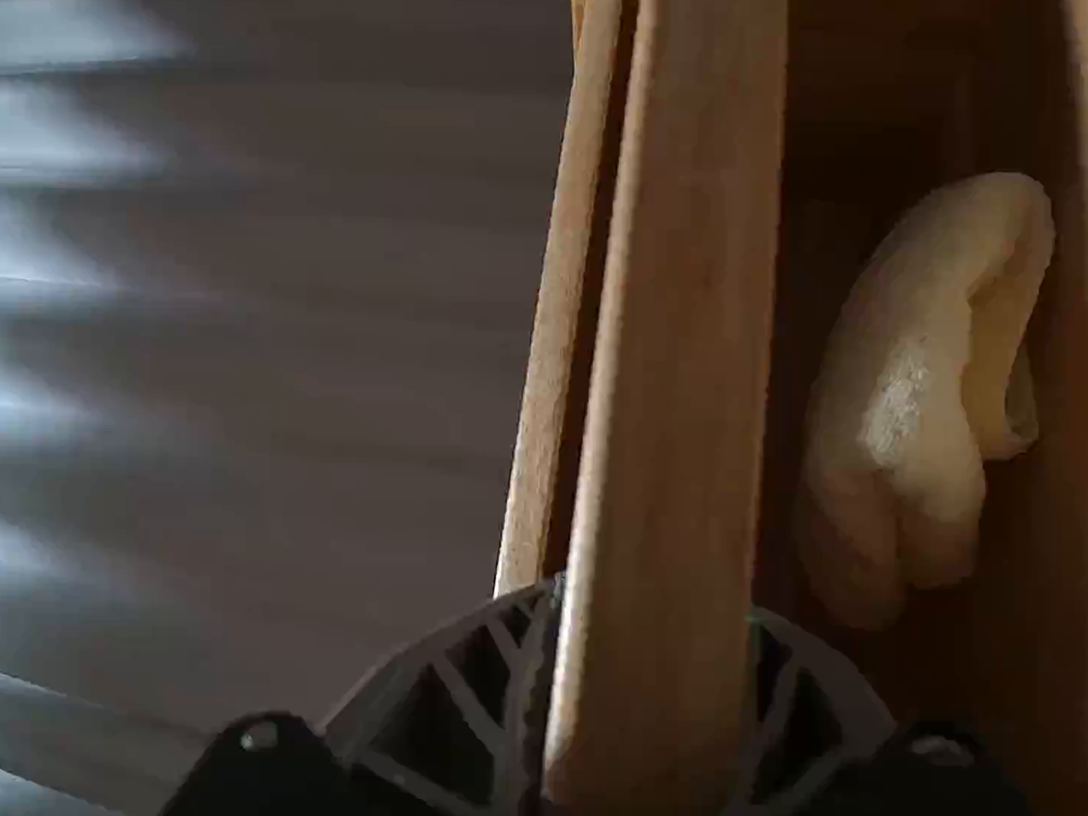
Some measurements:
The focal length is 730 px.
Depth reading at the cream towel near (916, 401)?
Maybe 0.262 m.

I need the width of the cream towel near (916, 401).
About 0.096 m, judging by the image.

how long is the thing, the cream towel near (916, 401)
Estimated 0.210 m.

